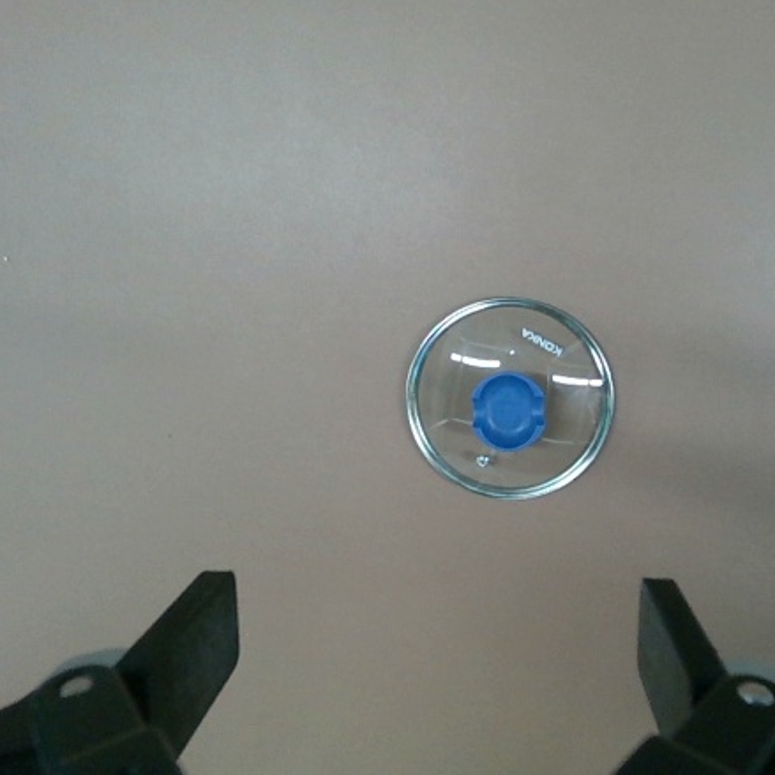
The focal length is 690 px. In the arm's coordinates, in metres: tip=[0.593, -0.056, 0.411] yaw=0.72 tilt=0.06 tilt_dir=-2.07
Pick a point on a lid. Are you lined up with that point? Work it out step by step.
Lid: at (512, 398)
Where the gripper would land: (495, 389)
Gap right in the image ≈ 0.013 m
Gap up in the image ≈ -0.006 m
Image right, in the arm's axes = (cos(yaw), sin(yaw)) = (cos(0.72), sin(0.72)) = (0.752, 0.659)
Image up, in the arm's axes = (-sin(yaw), cos(yaw)) = (-0.659, 0.752)
Move = gap right × image right + gap up × image up = 0.013 × (0.752, 0.659) + (-0.006) × (-0.659, 0.752) = (0.014, 0.004) m
Target = tip + move = (0.593, -0.056) + (0.014, 0.004) = (0.607, -0.052) m
Length of the move = √(0.014² + 0.004²) = 0.015 m
Lined up (within 0.02 m)? 0.015 < 0.02, so yes
